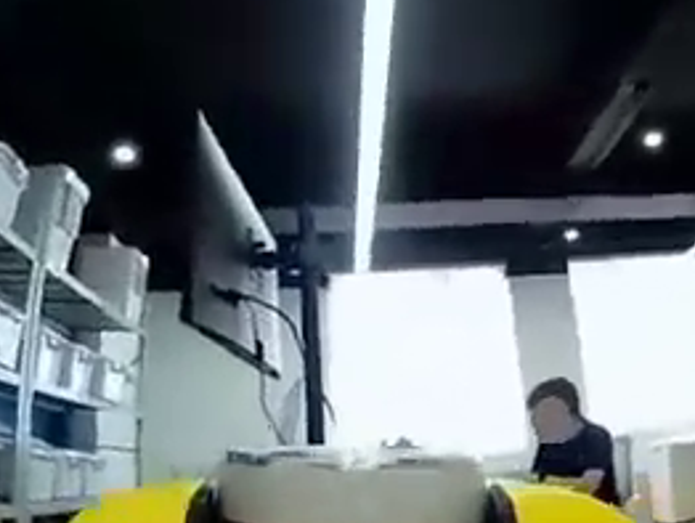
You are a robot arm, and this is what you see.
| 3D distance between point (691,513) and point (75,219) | 4.24 m. |
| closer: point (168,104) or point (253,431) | Point (168,104). |
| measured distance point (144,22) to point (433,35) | 1.45 m. |
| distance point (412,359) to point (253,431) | 1.43 m. |
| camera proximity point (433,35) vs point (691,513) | Point (433,35). |
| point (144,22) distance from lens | 2.45 m. |
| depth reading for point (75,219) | 2.54 m. |
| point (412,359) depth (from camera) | 4.55 m. |
